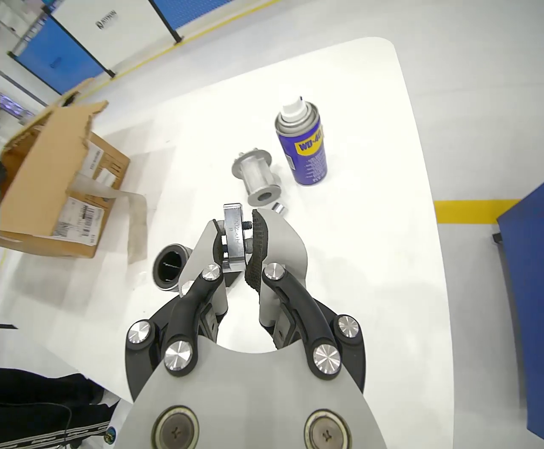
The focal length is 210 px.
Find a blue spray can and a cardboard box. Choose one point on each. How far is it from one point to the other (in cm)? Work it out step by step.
Blue spray can: at (299, 130), depth: about 19.1 cm
Cardboard box: at (44, 219), depth: about 26.3 cm
Gap across the image: about 34.0 cm
Depth gap = 26.3 - 19.1 = 7.2 cm
Total distance = sqrt(gap across the image^2 + depth gap^2) = sqrt(34.0^2 + 7.2^2) = 34.8 cm
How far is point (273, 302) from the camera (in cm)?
8.2
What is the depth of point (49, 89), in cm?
325.3
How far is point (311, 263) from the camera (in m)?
0.23
